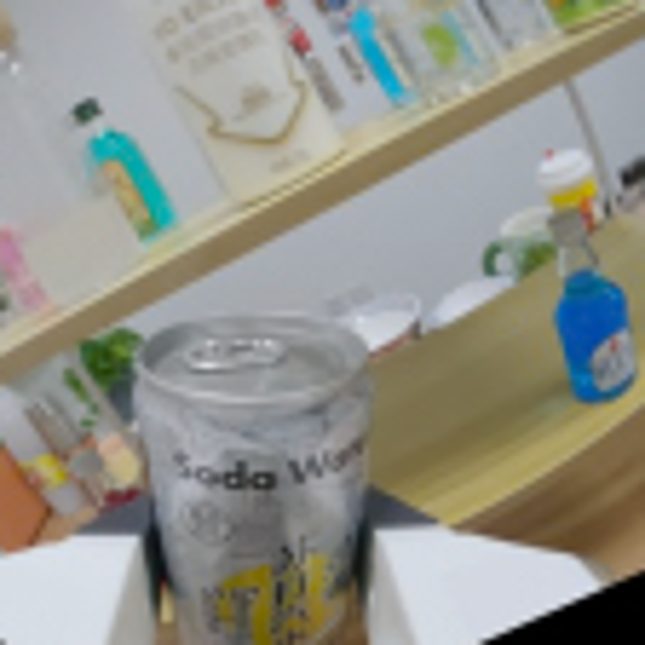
The distance between the lens and the shelf at (354, 175) is 16.2 cm.
A straight line from the shelf at (354, 175) to the spot at (77, 83) would be 205.1 cm long.
Out of the spot at (331, 521) and the spot at (607, 492), closest to the camera is the spot at (331, 521).
Relative to the camera, the spot at (66, 313) sits at a depth of 17.3 cm.
A string stretched from the spot at (331, 521) to the spot at (325, 308) would measure 201.0 cm.
From the lens, the spot at (135, 8) is about 15.3 cm away.
From the lens, the spot at (77, 83) is about 170.6 cm away.
Along the camera's viewing axis, the spot at (440, 607) is 7.2 cm out.
